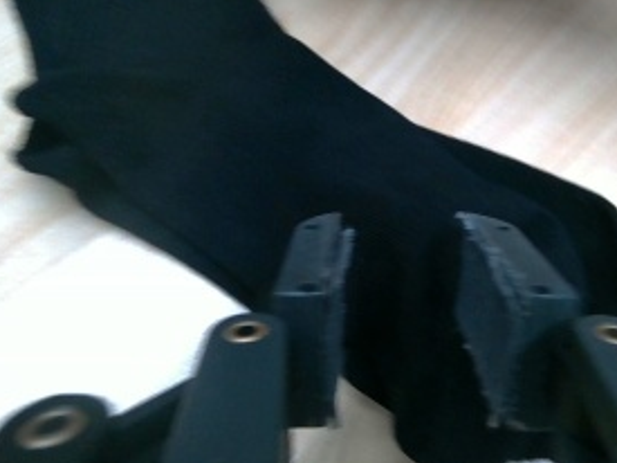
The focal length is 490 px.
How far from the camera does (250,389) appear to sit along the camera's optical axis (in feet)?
0.193

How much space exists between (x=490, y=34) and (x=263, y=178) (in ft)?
0.361

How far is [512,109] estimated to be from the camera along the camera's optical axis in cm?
16.7

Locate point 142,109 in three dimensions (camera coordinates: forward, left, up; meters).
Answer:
(0.168, 0.055, 0.041)

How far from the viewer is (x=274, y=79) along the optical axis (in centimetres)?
17.3

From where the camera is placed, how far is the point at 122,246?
149 mm

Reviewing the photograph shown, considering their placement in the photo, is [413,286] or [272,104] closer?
[413,286]

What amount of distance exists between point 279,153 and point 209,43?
0.191ft

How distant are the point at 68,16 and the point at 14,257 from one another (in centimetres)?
9.6

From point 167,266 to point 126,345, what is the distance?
0.024 m

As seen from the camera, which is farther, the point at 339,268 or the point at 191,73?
the point at 191,73

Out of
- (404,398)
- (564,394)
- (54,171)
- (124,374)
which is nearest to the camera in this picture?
(564,394)

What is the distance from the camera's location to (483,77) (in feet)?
0.571

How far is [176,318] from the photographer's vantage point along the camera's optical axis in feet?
0.451

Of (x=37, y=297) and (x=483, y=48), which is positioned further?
(x=483, y=48)

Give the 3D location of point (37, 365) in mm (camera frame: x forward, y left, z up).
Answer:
(134, 70, -35)

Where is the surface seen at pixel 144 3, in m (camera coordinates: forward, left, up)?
(0.189, 0.061, 0.086)

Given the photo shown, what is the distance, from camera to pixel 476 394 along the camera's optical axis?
9.7 cm

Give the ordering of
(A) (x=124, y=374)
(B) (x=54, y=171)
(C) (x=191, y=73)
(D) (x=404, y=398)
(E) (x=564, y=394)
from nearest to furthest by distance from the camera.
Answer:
1. (E) (x=564, y=394)
2. (D) (x=404, y=398)
3. (A) (x=124, y=374)
4. (B) (x=54, y=171)
5. (C) (x=191, y=73)

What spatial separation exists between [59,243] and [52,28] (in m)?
0.090

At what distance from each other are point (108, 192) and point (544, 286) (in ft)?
0.404

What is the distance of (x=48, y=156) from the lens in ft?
0.518

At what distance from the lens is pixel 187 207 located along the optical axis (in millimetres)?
143
